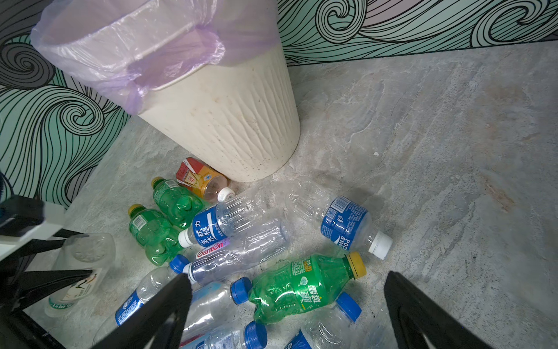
From where this photo was taken, how far away is the green bottle @ (297, 288)? -> 24.9 centimeters.
Please tell me how long the green bottle @ (297, 288) is. -> 15.4 centimeters.
